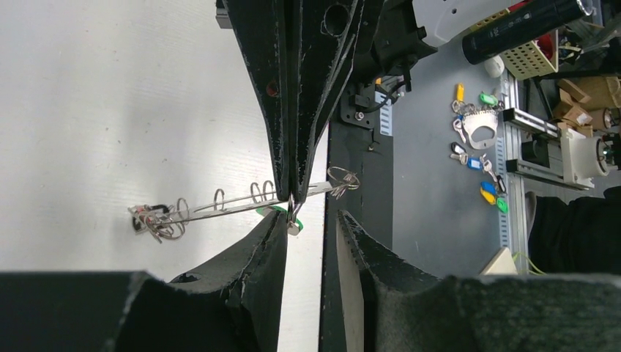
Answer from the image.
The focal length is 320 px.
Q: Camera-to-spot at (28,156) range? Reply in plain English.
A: It's roughly 288 mm from the lens.
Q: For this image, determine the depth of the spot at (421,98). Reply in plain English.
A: Approximately 606 mm.
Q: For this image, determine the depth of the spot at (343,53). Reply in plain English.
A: Maybe 124 mm.
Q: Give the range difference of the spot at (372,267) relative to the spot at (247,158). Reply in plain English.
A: My estimate is -322 mm.
